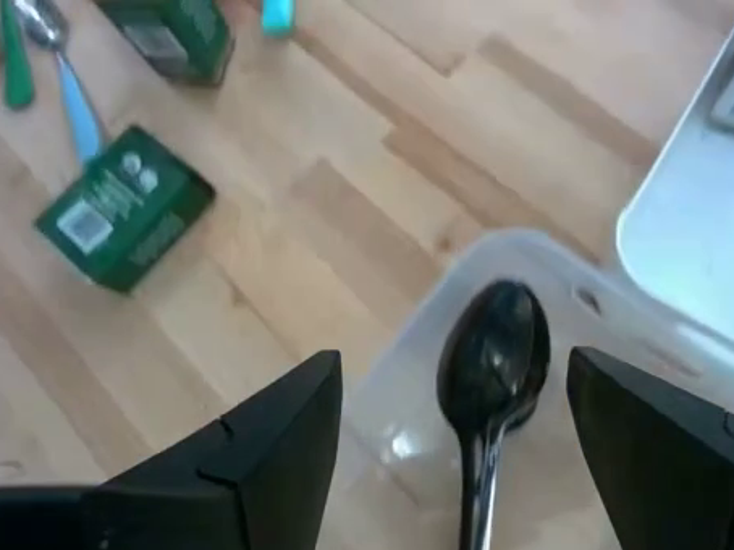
[request] To reach the spoon seen at (492, 372), which way would the light blue utensil handle seen at (86, 130) need to slide across the image, right or left?
[reply] right
[request] Along the camera's depth axis, is the light blue utensil handle seen at (86, 130) closer or farther than the spoon seen at (492, 372)?
[reply] farther
[request] Vertical direction only, in the image: which way is the light blue utensil handle seen at (86, 130) from the spoon seen at (492, 372), up or down?
[reply] up
